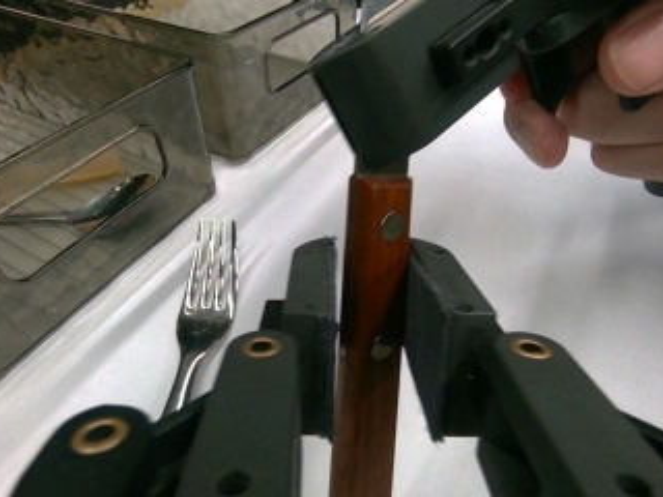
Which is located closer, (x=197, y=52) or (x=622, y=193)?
(x=197, y=52)

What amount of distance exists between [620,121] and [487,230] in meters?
0.106

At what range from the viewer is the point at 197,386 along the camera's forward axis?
0.177 m

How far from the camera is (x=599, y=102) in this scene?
0.479 feet

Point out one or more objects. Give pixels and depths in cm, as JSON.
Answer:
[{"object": "knife", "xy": [367, 311], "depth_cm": 9.0}, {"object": "fork", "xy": [204, 311], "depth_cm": 20.2}]

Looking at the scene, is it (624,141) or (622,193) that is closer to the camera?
(624,141)

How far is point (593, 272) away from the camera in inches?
8.89

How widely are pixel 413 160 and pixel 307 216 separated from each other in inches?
3.39

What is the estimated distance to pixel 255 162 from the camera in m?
0.285

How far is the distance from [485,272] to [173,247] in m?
0.159

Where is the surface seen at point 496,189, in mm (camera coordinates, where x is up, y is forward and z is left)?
(36, 271, -99)

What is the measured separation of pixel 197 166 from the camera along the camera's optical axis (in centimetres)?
23.8

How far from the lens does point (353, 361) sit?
9.0 centimetres

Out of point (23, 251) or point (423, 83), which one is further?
point (23, 251)

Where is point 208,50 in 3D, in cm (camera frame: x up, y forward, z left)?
(10.1, 22.9, 6.3)

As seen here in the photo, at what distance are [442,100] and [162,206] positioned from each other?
0.172 meters

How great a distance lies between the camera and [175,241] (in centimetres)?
23.3

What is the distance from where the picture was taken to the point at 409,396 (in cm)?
17.8
